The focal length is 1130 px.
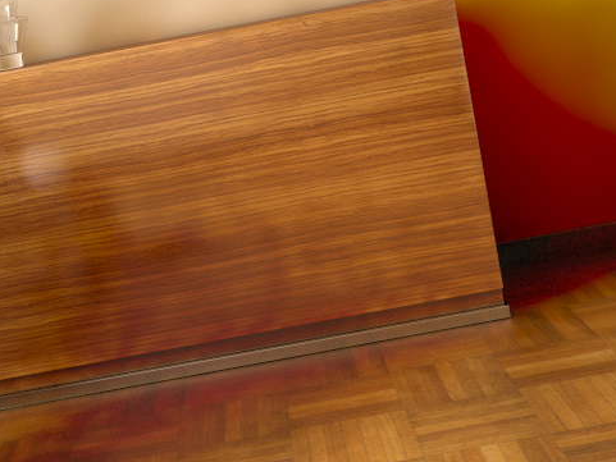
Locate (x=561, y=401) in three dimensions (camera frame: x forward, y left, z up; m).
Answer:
(2.53, -0.54, -0.36)

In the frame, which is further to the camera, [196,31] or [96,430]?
[196,31]

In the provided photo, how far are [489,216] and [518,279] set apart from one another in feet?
1.52

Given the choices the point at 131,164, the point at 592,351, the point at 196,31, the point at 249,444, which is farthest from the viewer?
the point at 196,31

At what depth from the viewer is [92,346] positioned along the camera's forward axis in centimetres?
307

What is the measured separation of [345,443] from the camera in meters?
2.50

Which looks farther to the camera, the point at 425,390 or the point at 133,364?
the point at 133,364

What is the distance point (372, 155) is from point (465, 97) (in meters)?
0.29

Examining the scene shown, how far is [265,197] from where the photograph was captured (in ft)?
9.88

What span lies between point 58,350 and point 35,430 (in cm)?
24

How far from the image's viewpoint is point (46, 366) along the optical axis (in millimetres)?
3070

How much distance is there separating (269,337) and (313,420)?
49cm

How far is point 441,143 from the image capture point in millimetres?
3008

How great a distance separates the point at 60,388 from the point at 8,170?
61 centimetres

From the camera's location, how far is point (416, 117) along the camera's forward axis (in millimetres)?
2991

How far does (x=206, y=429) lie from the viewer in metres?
2.72

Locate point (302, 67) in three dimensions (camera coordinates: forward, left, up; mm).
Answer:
(2946, 13, 429)

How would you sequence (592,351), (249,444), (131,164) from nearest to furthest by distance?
(249,444) → (592,351) → (131,164)

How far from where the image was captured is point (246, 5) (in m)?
3.34

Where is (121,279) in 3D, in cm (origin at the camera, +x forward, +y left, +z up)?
(303, 50, -13)

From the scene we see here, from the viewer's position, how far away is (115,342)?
307 cm

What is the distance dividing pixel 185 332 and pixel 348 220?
1.74 ft

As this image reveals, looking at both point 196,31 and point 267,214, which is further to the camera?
point 196,31
